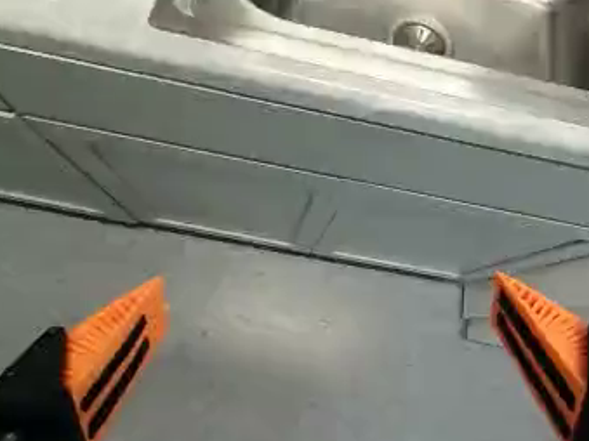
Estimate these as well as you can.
> If I'm looking through this camera, how far away is point (185,2)?
[A] 382 mm [B] 83 mm [C] 178 mm
A
> Farther one, point (499,212) or point (261,370)?
[A] point (499,212) [B] point (261,370)
B
> In this picture, how far from the camera is point (155,269)?
[A] 2032 mm [B] 3590 mm [C] 1150 mm
C
> Say which is more distant from the camera: point (75,18) or point (341,384).
[A] point (341,384) [B] point (75,18)
A
> Checking: how far is point (282,143) from my camera right now?
[A] 819 mm [B] 493 mm
B
